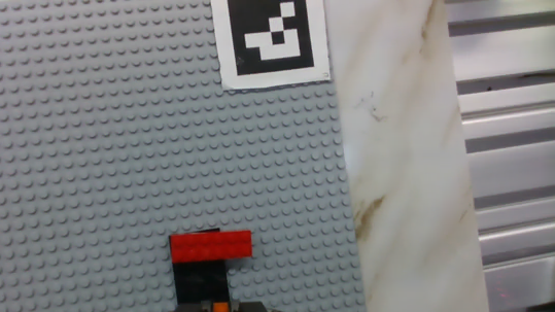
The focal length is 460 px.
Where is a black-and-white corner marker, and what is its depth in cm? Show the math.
Pixel: (270, 31)
Edges: (216, 46), (326, 36)
Apparent size = sqrt((326 - 216)**2 + (46 - 36)**2) = 110 px
Actual size ~ 7.1 cm
Distance = focal length * actual size / apparent size = 460 * 7.1 / 110 = 29.7 cm
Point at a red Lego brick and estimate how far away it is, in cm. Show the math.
Pixel: (208, 246)
Edges: (171, 249), (251, 243)
Apparent size = sqrt((251 - 171)**2 + (249 - 243)**2) = 80 px
Actual size ~ 4.8 cm
Distance = focal length * actual size / apparent size = 460 * 4.8 / 80 = 27.6 cm
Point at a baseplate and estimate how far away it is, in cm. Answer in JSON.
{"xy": [82, 150], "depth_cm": 27.8}
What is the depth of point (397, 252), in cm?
30.9
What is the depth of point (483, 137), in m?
0.321
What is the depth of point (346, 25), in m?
0.305
